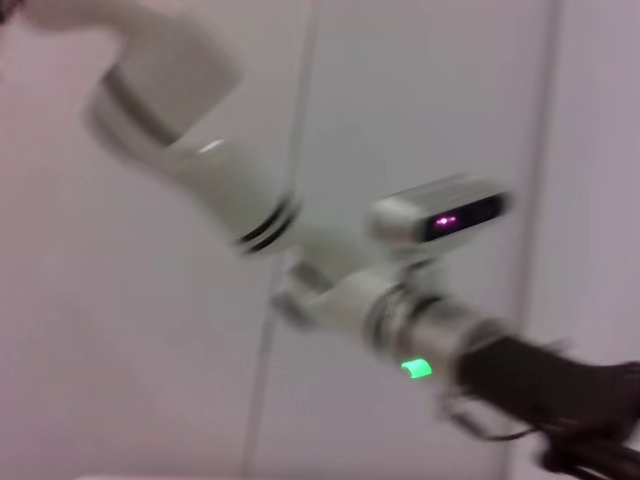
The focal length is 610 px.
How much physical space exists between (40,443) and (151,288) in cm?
20.9

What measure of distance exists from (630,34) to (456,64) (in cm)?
21.0

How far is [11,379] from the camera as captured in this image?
698 millimetres

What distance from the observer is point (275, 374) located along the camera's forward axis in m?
0.756

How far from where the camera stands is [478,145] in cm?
83.4

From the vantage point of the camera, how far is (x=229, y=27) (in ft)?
2.516

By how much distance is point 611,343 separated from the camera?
678mm

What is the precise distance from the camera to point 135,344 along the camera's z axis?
725mm

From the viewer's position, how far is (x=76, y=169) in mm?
725

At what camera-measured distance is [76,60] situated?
0.731 m

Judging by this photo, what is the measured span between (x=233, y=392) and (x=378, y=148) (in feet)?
1.176

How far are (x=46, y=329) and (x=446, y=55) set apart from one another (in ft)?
1.990

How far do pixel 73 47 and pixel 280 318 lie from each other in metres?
0.404

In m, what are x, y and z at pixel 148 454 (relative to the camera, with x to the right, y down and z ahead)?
(-0.199, 0.249, 0.722)

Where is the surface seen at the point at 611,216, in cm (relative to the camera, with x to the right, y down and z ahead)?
(33.5, -2.7, 70.7)

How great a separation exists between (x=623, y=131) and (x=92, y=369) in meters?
0.671

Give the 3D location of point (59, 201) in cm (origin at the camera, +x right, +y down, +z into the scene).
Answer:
(-30.2, -4.5, 72.0)

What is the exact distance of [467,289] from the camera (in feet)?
2.691
